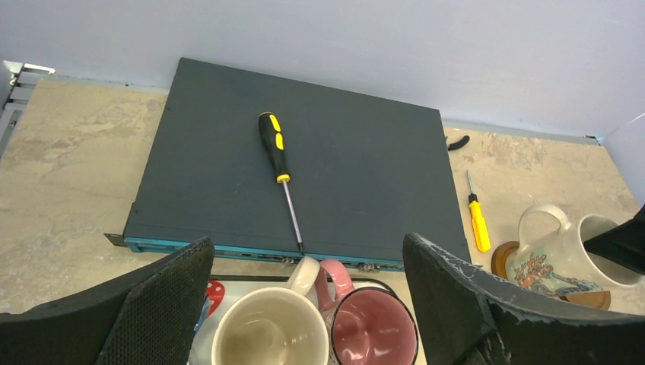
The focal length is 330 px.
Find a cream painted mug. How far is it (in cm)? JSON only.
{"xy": [551, 268], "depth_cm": 42.7}
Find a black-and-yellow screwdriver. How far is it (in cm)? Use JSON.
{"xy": [271, 137], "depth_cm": 43.6}
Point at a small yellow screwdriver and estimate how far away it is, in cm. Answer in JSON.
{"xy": [482, 239], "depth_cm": 51.9}
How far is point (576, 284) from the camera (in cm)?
41.0
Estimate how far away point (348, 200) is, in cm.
45.0
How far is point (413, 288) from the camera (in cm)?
13.0
